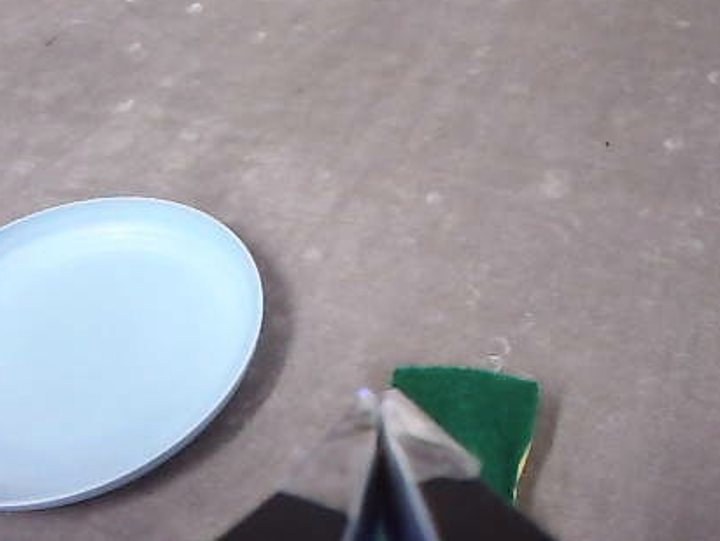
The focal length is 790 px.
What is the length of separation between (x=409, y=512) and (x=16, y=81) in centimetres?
62.8

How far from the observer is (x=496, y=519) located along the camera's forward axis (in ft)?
0.294

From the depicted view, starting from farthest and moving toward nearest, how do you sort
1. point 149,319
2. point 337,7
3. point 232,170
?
point 337,7
point 232,170
point 149,319

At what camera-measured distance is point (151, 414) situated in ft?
1.311

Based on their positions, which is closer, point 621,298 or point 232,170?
point 621,298

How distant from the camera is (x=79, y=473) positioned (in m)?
0.378

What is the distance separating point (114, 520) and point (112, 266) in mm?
161

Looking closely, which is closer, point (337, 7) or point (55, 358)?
point (55, 358)

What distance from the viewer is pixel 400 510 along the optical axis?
10.4 cm

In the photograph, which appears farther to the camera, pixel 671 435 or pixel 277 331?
pixel 277 331

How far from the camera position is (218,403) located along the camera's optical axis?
0.377 m

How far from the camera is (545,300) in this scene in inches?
16.92

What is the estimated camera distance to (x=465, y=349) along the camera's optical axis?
1.353 ft

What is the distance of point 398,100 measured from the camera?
0.568m

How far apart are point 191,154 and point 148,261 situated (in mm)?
108

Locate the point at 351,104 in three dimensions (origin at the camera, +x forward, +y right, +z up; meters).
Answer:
(0.572, -0.006, 0.121)

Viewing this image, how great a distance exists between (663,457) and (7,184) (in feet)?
1.458

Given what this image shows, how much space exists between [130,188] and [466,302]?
0.796ft

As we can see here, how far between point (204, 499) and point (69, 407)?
92 mm

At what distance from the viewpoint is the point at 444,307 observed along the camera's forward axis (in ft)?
1.423

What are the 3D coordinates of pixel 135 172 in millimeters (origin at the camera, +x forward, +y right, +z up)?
(541, -152, 67)

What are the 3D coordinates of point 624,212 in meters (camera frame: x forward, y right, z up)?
(0.468, 0.158, 0.035)

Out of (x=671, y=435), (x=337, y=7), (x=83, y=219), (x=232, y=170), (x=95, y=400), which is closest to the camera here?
(x=671, y=435)
